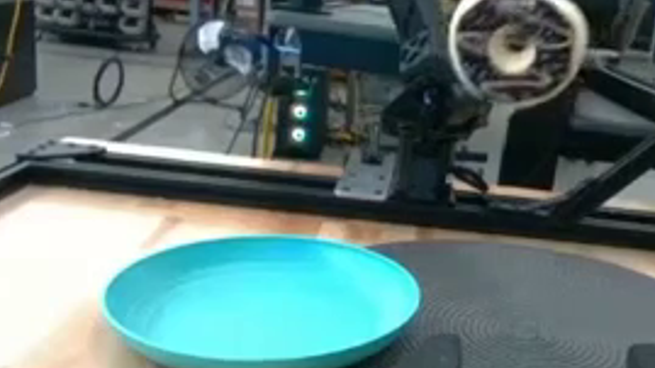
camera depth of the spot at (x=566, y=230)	65.9 centimeters.
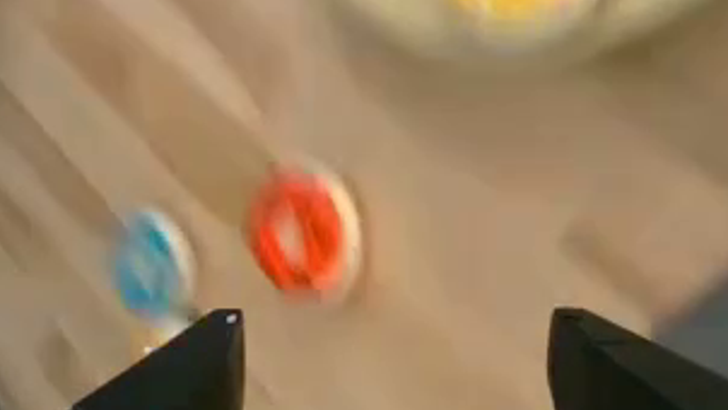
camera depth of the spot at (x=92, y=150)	41.7 centimeters.
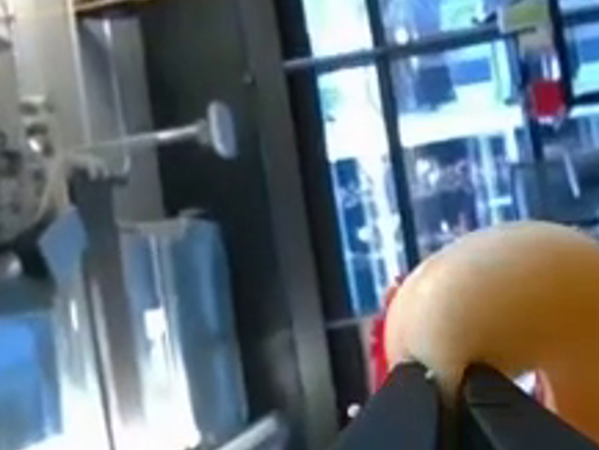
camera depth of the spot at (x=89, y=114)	411.6 centimeters.
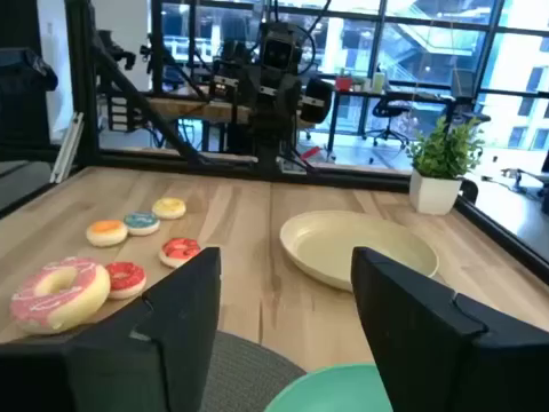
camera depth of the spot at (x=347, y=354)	33.6 centimeters.
